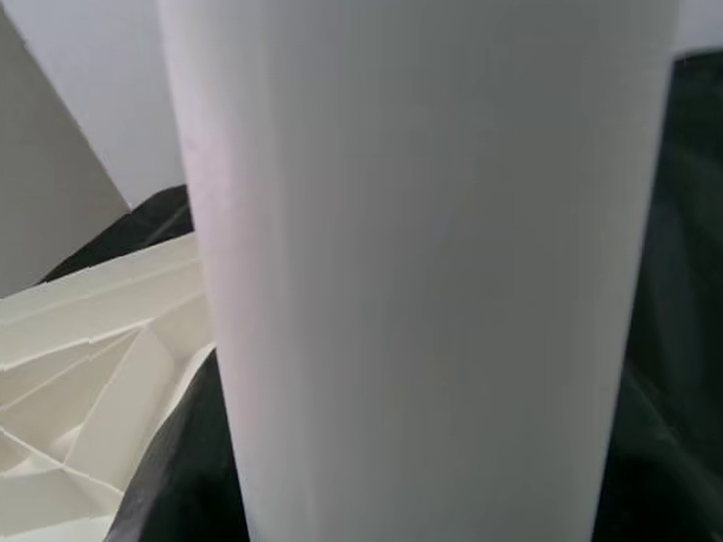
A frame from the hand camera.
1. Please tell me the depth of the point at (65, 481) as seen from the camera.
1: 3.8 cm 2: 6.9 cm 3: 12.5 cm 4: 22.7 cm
4
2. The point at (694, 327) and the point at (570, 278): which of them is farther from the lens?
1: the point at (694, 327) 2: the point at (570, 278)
1
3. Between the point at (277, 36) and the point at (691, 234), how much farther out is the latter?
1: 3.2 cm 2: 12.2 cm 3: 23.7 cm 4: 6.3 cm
3
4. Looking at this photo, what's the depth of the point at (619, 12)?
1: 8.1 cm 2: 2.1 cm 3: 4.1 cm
3
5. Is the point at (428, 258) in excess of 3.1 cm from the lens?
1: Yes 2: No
1
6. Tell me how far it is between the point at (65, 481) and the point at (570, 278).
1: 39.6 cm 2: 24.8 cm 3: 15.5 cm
2
